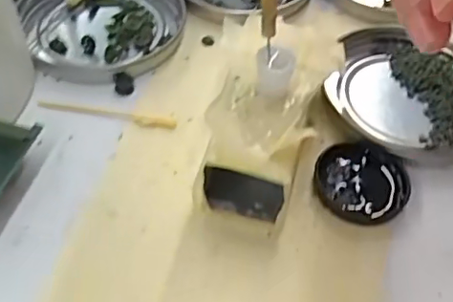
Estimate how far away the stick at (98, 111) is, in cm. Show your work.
Edges: (38, 105), (176, 124)
Physical size: about 5.9 cm
Size in the image = sqrt((176 - 38)^2 + (124 - 105)^2) = 139 px
Focal length: about 570 px
Distance from the camera = focal length * physical size / size in the image = 570 * 5.9 / 139 = 24.2 cm
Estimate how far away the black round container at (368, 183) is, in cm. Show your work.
Edges: (313, 183), (410, 183)
Physical size: about 3.8 cm
Size in the image = 410 - 313 = 97 px
Distance from the camera = focal length * physical size / size in the image = 570 * 3.8 / 97 = 22.3 cm
